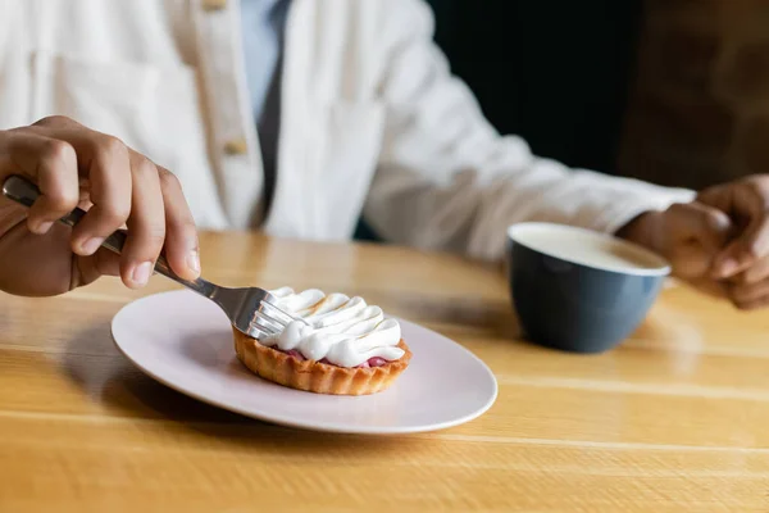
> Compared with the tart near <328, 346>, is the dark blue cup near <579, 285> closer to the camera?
No.
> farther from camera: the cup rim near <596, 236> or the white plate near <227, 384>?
The cup rim.
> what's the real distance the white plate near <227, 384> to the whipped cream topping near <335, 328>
6.6 cm.
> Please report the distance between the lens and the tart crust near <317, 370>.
64.7 cm.
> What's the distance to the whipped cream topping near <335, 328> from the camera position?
68.1 cm.
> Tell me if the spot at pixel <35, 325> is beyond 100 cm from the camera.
No.
